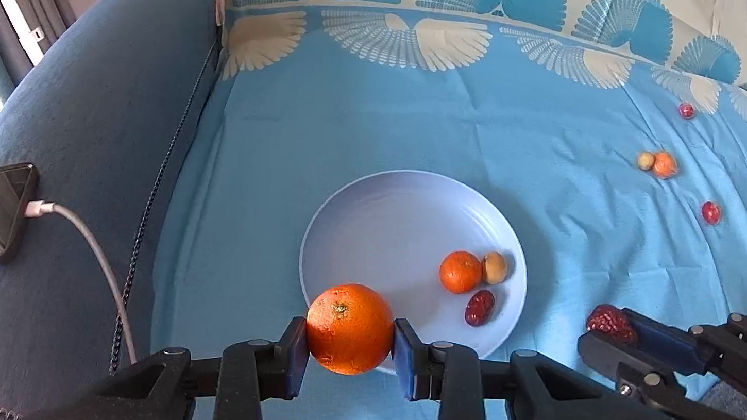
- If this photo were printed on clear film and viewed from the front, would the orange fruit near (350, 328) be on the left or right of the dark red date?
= left
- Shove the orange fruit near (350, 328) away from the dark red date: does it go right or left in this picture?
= left
